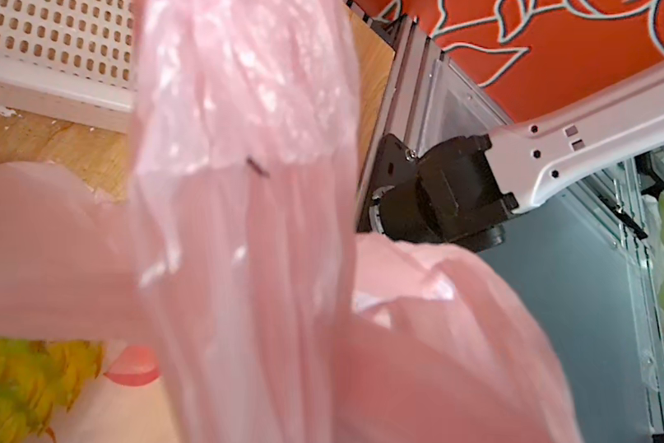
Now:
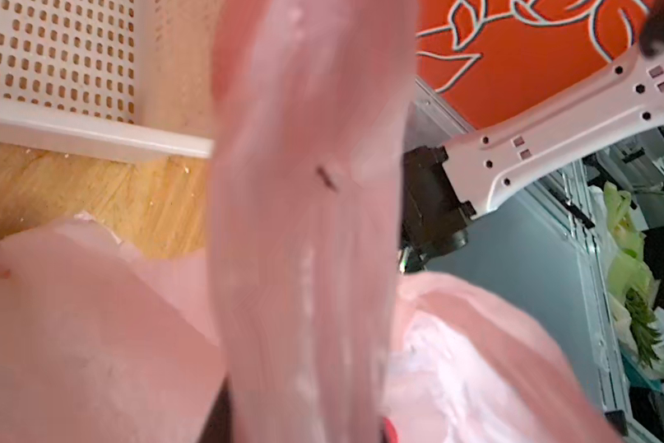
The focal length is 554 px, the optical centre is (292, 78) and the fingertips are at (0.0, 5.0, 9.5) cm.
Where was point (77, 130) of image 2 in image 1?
[104, 101]
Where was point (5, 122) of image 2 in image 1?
[31, 89]
